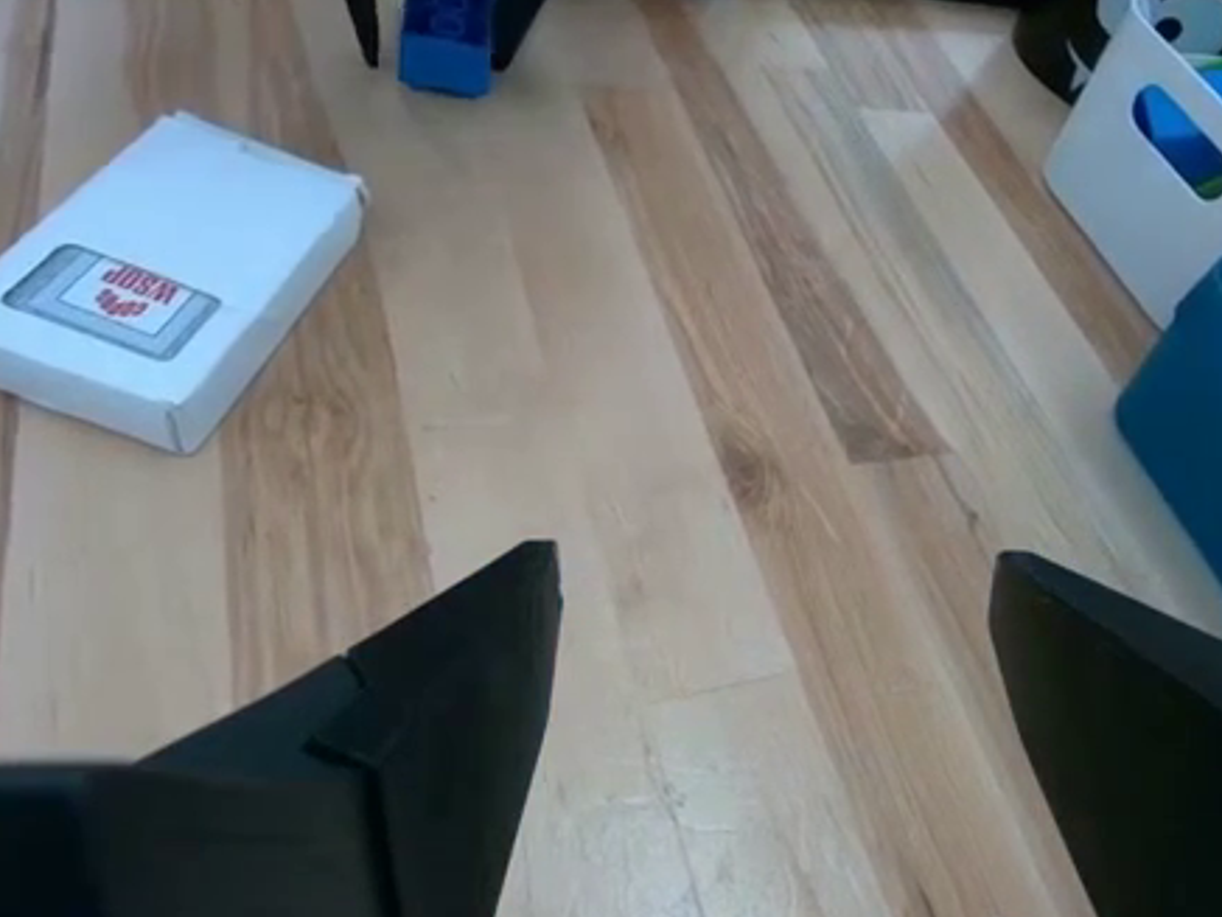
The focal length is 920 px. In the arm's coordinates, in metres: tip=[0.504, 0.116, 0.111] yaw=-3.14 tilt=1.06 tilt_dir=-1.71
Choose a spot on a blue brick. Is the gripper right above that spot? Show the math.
Blue brick: at (447, 21)
Where the gripper would land: (601, 850)
Error right in the image ≈ -0.082 m
Error up in the image ≈ 0.268 m
Image right, in the arm's axes = (cos(yaw), sin(yaw)) = (cos(-3.14), sin(-3.14)) = (-1.000, -0.002)
Image up, in the arm's axes = (-sin(yaw), cos(yaw)) = (0.002, -1.000)
Move = error right × image right + error up × image up = -0.082 × (-1.000, -0.002) + 0.268 × (0.002, -1.000) = (0.083, -0.268) m
New position = tip + move = (0.504, 0.116) + (0.083, -0.268) = (0.587, -0.152) m
Distance to move = √(0.083² + (-0.268)²) = 0.281 m
Lined up (within 0.02 m)? 0.281 ≥ 0.02, so no
